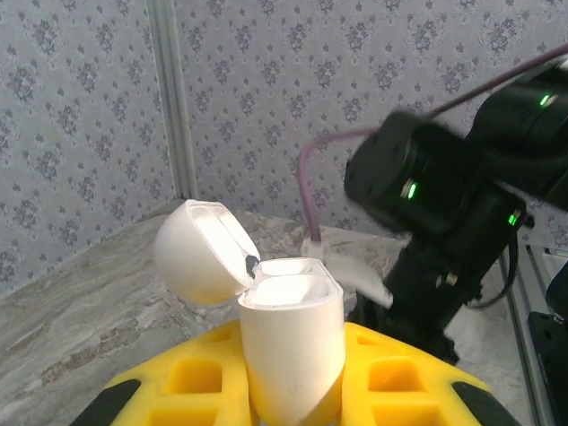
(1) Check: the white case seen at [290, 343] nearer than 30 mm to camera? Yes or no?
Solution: No.
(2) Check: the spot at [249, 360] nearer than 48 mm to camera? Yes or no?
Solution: No.
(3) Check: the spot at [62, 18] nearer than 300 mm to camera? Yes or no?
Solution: No.
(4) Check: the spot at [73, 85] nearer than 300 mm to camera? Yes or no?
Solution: No.
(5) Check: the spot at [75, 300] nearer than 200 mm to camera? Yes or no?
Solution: No.
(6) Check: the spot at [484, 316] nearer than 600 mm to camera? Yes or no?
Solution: Yes.
